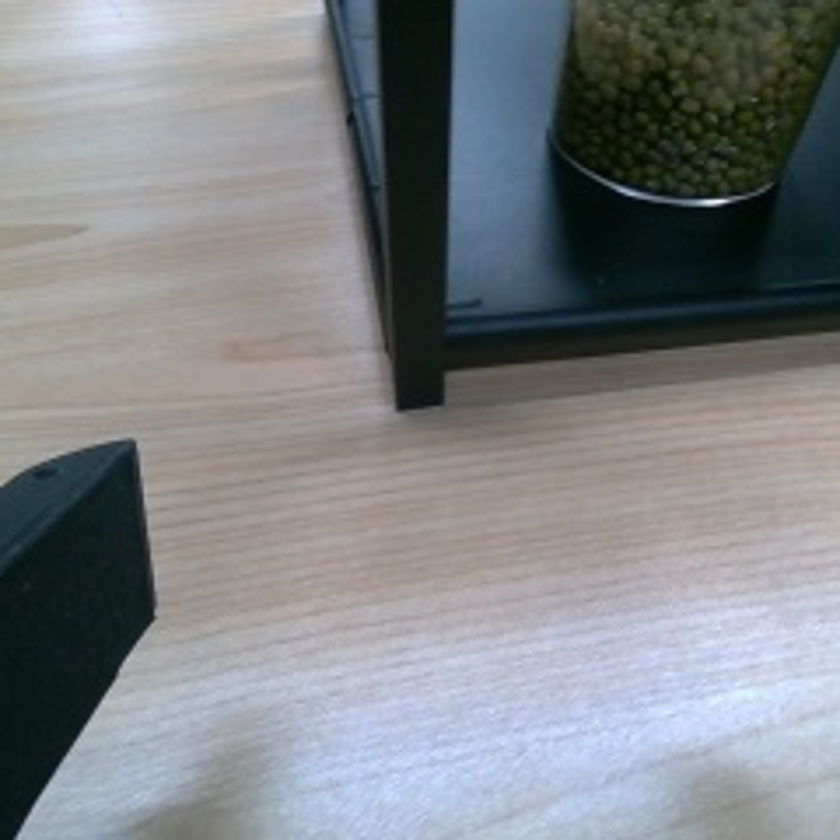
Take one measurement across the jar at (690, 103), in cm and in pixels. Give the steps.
Physical size ≈ 6.0 cm
Endpoints: (558, 103), (813, 103)
Apparent size = 813 - 558 = 255 px
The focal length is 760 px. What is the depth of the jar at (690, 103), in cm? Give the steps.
Distance = focal length × physical size / apparent size = 760 × 6.0 / 255 = 17.9 cm
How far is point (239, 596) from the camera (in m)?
0.127
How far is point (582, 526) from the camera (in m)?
0.137
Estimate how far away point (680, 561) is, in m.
0.133
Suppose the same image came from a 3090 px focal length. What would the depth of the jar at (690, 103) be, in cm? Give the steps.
Distance = focal length × physical size / apparent size = 3090 × 6.0 / 255 = 72.7 cm
